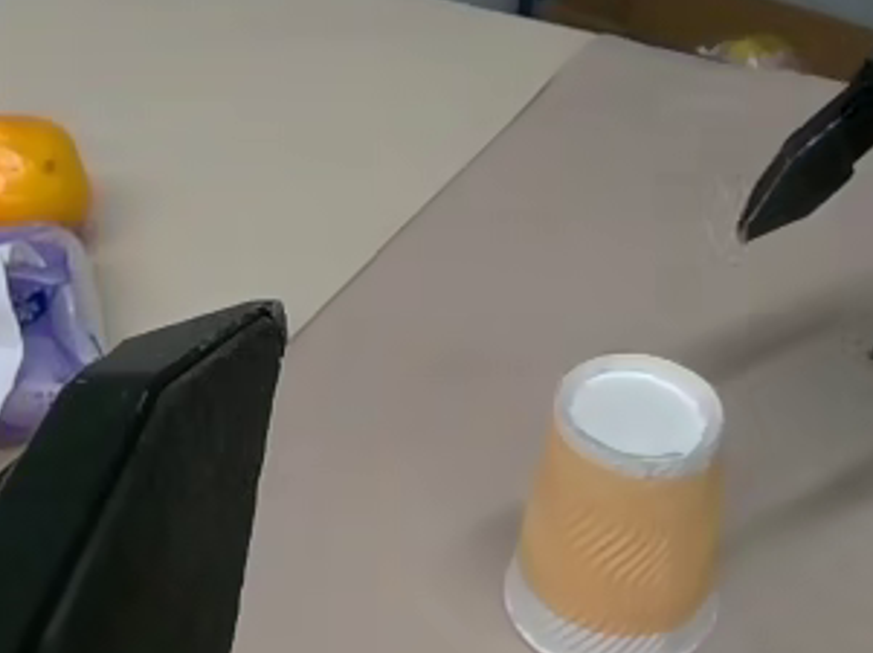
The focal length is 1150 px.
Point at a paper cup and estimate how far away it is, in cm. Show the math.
Location: (610, 584)
Opposite edges: (526, 511), (717, 519)
Size in the image = sqrt((717 - 526)^2 + (519 - 511)^2) = 191 px
Real size ≈ 5.8 cm
Depth = focal length * real size / size in the image = 1150 * 5.8 / 191 = 34.9 cm
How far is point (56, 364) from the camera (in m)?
0.417
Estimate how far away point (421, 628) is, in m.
0.368
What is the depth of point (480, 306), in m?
0.519
